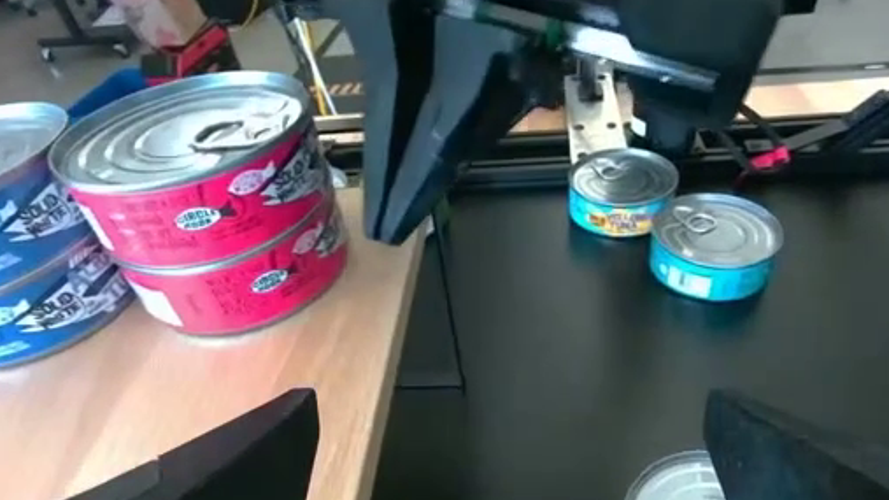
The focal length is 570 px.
(1) If the gripper traveled in a straight line from the camera to each object, which trip would be shorter, the blue-labelled can @ 716,234 or the skipjack tuna can @ 190,167?
Solution: the skipjack tuna can
(2) If this photo were flipped vertically, top to bottom, would the blue-labelled can @ 716,234 be on the left or right side of the skipjack tuna can @ 190,167?
Solution: right
(3) Sorting the skipjack tuna can @ 190,167 and the blue-labelled can @ 716,234 by pixel x in descending order, which comes first, the skipjack tuna can @ 190,167 or the blue-labelled can @ 716,234?
Solution: the blue-labelled can
(4) Assuming they are the same real size, which would fill more of this camera's frame, the skipjack tuna can @ 190,167 or the blue-labelled can @ 716,234?
Solution: the skipjack tuna can
